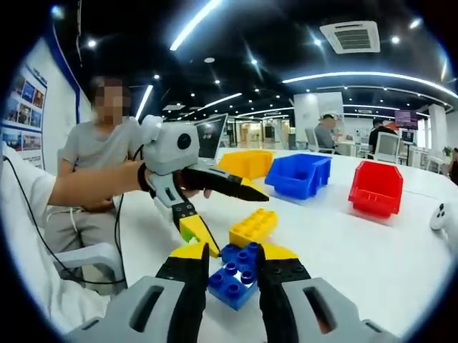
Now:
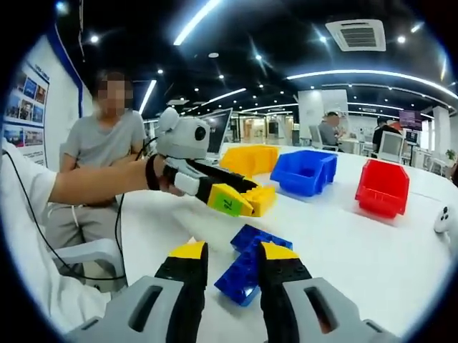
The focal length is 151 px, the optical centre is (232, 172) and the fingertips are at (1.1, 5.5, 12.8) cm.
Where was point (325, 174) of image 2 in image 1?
[319, 177]
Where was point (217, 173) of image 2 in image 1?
[213, 178]
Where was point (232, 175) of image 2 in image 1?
[229, 180]
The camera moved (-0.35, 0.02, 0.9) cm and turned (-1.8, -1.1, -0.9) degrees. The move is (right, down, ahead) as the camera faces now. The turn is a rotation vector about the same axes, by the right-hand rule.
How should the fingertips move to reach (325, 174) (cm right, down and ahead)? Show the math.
Same point in image 1: (319, 177)
Lens distortion: too large to triangulate
Estimated depth ≈ 28.6 cm
Right of the camera ≈ 20.3 cm
Down from the camera ≈ 0.5 cm
Offset = (right, down, depth) − fingertips = (20.3, 0.5, 28.6) − (1.1, 5.5, 12.8) = (19.2, -5.0, 15.8) cm
Would the fingertips close on that exact spot? no
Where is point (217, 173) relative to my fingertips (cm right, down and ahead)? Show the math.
Same point in image 1: (213, 178)
Lens distortion: small
Corrected for the turn = (213, 178) rotated by (1.8, 1.1, 0.9) degrees = (216, 173)
Disparity in x = 216 − 217 = -1 px, too small to triangulate
Estimated depth ≈ 23.4 cm
Right of the camera = (x − centre x) × depth ÷ focal length = (217 − 232) × 23.4 ÷ 151 = -2.3 cm
Down from the camera = (y − centre y) × depth ÷ focal length = (173 − 172) × 23.4 ÷ 151 = 0.2 cm
Offset = (right, down, depth) − fingertips = (-2.3, 0.2, 23.4) − (1.1, 5.5, 12.8) = (-3.4, -5.3, 10.6) cm
Would the fingertips close on that exact spot? no
